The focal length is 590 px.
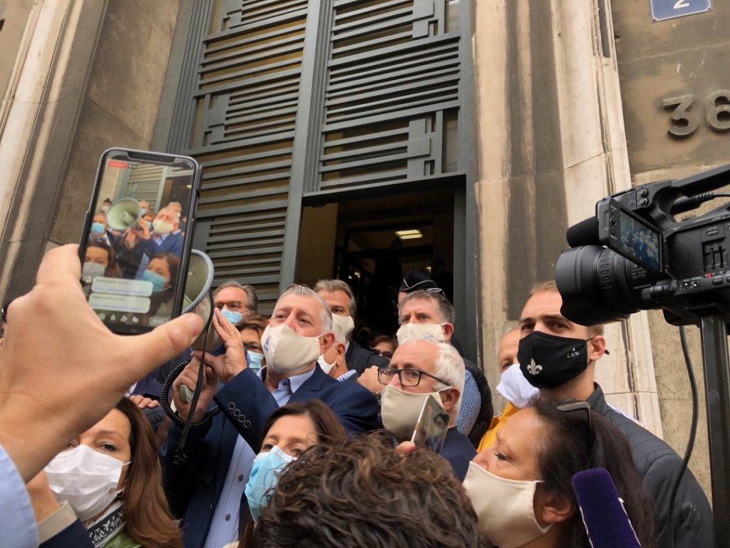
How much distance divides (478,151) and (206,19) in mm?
4221

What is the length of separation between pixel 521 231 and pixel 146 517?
3.15 m

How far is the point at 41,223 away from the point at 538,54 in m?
4.75

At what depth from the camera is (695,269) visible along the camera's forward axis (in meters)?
1.31

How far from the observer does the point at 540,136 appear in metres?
4.43

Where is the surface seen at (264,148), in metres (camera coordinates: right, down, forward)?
(-1.03, -1.29, 6.03)

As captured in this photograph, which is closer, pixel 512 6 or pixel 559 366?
pixel 559 366

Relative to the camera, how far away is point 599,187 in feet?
13.3

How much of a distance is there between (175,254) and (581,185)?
3.64m

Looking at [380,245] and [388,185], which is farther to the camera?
[380,245]

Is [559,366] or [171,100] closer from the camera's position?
[559,366]

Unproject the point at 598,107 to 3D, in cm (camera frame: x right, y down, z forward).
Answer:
(169, -121, 425)

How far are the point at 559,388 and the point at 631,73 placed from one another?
10.8 feet

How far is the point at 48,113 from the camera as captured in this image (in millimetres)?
6078

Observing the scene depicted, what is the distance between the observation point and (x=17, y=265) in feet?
18.3

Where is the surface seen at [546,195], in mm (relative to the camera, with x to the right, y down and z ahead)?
(1318, -567, 4254)

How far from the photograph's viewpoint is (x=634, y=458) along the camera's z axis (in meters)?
1.98

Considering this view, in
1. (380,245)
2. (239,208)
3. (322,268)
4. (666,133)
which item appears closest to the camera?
(666,133)

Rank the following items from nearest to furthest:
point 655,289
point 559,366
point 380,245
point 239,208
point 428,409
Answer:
point 655,289, point 428,409, point 559,366, point 239,208, point 380,245

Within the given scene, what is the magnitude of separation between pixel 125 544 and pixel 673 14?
5132 millimetres

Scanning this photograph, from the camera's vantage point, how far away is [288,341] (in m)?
2.96

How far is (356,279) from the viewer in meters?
9.10

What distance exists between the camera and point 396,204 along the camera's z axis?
8.48 m
